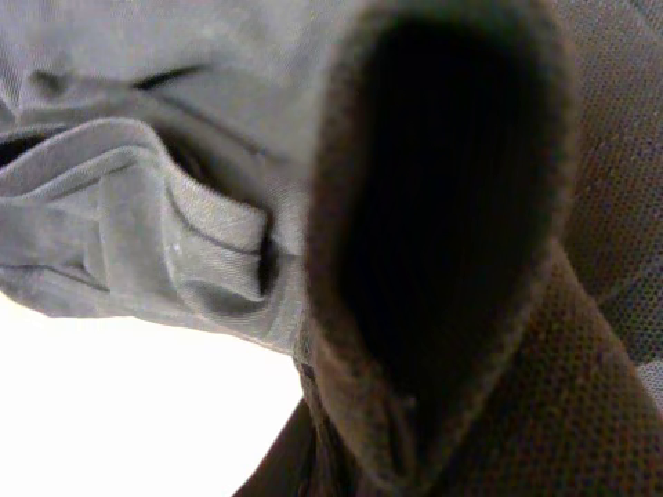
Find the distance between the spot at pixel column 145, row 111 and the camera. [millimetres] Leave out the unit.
182

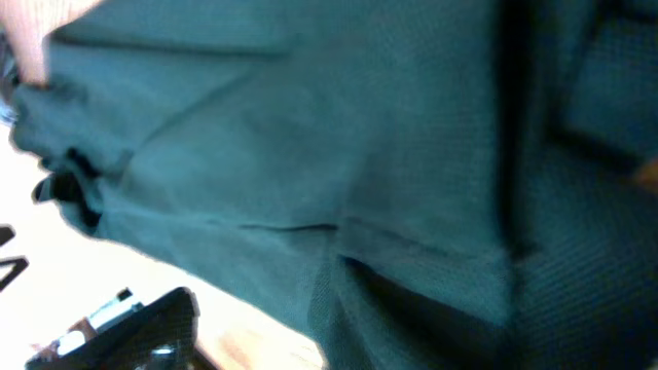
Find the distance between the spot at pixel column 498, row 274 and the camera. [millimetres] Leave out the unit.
78

